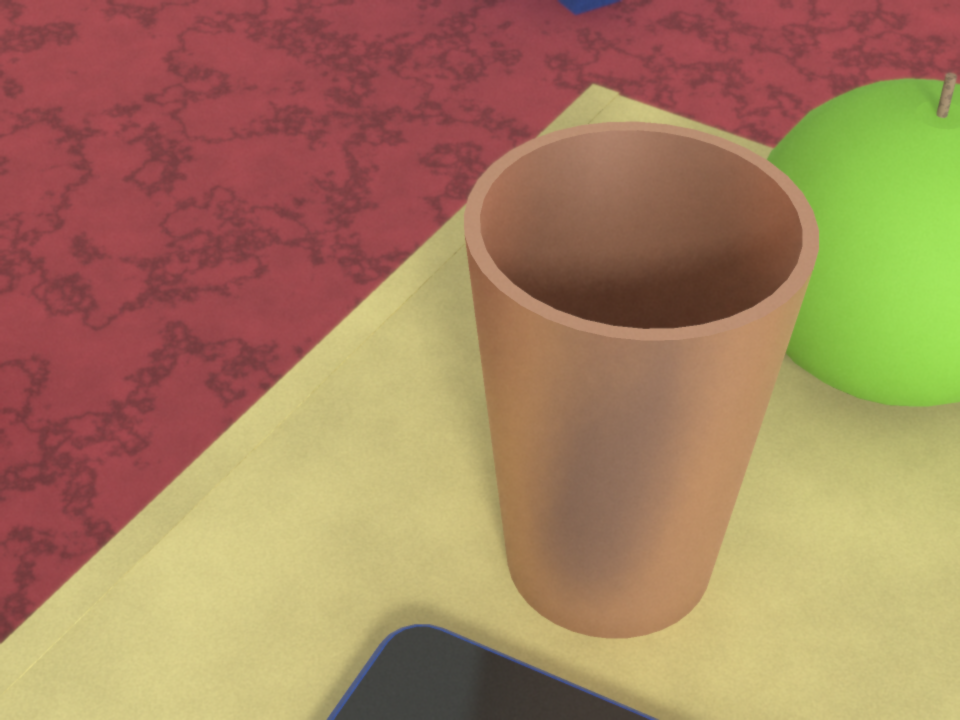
Prompt: Estimate the camera's range to the spot at pixel 847,318. Give it in cm. Just the number.
Response: 36.0

Prompt: How much farther into the scene does the spot at pixel 301,60 lie than the cup located at 627,404, in cm? Just the number.
Response: 226.9

Prompt: Can you measure the spot at pixel 822,676 to the cup located at 627,404, in cm? Just the number.
Response: 9.0

Prompt: What distance separates the spot at pixel 327,93 from the camera, in cm? Just the number.
Response: 248.8

